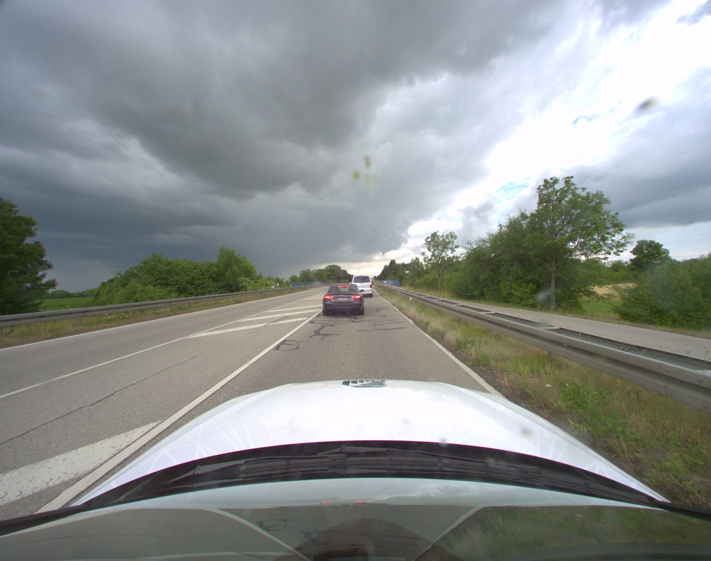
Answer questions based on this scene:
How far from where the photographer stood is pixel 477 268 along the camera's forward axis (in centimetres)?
1775

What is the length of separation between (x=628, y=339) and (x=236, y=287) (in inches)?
1087

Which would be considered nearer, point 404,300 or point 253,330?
point 253,330

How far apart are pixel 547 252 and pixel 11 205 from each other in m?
32.1

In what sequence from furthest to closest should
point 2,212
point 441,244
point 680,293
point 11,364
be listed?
point 441,244 > point 2,212 > point 680,293 > point 11,364

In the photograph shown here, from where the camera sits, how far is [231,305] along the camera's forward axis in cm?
1785

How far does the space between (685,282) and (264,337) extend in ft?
39.5

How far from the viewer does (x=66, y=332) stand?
8.22 m

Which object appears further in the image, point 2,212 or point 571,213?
point 2,212

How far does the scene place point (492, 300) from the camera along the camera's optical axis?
1612cm

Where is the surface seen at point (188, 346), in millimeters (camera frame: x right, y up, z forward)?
(-4113, -1591, 6378)

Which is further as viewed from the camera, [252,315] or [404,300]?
[404,300]

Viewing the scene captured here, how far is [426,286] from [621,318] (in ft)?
75.4

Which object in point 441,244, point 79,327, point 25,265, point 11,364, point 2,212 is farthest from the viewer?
point 441,244

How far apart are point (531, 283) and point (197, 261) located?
91.7 feet

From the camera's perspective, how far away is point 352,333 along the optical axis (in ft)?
25.1

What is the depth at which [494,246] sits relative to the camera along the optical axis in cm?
1492

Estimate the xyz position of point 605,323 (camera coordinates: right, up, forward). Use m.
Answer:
(7.69, -1.38, 8.34)

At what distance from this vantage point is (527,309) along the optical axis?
1264 cm

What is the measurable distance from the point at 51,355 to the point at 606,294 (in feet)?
59.7

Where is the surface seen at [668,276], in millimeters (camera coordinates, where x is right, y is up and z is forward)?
(9846, 66, 8489)

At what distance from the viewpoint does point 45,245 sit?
57.8 ft

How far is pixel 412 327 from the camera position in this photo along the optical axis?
8.39 meters
